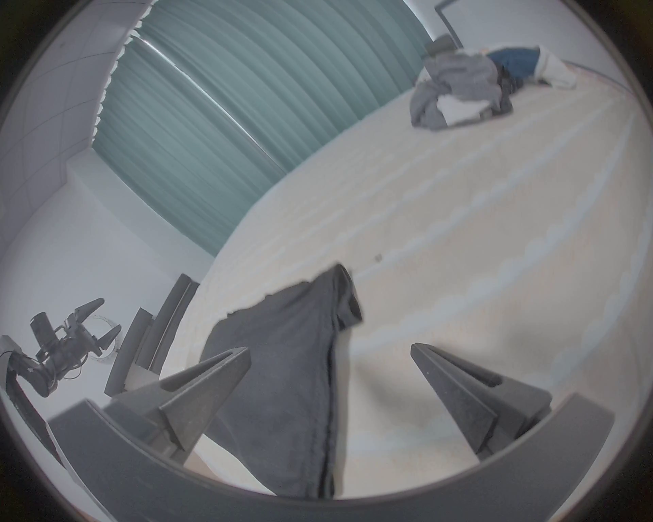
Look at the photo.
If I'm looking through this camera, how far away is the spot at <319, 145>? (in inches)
Approximately 52.5 in.
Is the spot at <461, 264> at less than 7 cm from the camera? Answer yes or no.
No.
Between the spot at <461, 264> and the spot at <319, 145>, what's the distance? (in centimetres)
Approximately 156.8 cm.
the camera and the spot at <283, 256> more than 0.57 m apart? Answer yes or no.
No.
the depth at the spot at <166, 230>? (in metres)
Approximately 1.815 m.
